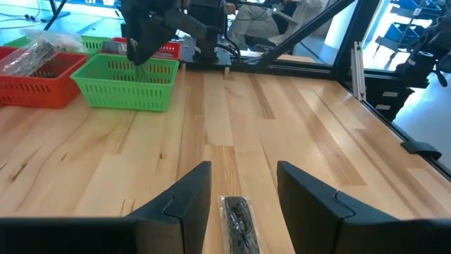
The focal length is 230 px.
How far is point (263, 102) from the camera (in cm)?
46.8
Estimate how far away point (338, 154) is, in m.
0.357
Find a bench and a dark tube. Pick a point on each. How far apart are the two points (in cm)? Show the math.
Bench: pixel (296, 112), depth ≈ 45.1 cm
Dark tube: pixel (238, 216), depth ≈ 24.5 cm
Gap across the image ≈ 17.8 cm
Depth gap = 45.1 − 24.5 = 20.6 cm
Total distance = √(gap across the image² + depth gap²) = √(17.8² + 20.6²) = 27.2 cm
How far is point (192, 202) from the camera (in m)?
0.066
